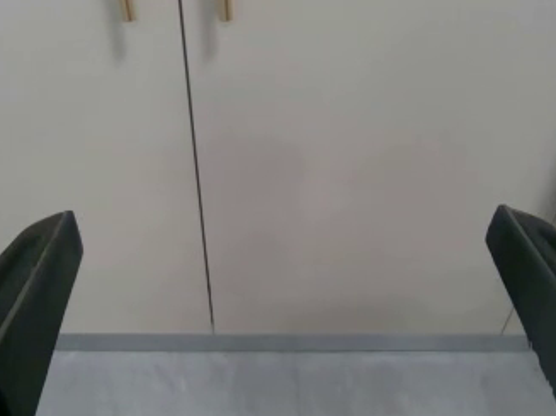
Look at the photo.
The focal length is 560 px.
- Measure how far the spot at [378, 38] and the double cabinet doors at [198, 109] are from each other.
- 174 mm
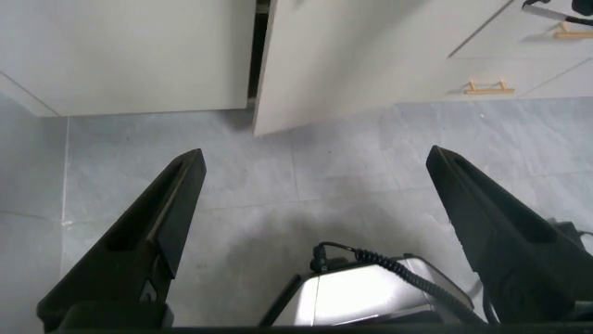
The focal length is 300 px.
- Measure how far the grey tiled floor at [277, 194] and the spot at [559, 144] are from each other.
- 1040 mm
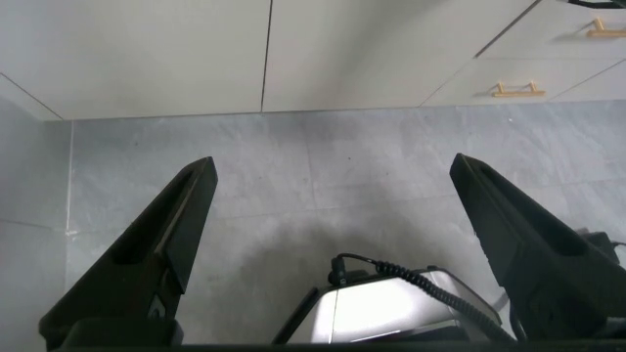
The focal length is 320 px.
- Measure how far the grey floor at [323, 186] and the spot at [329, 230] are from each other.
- 112 mm
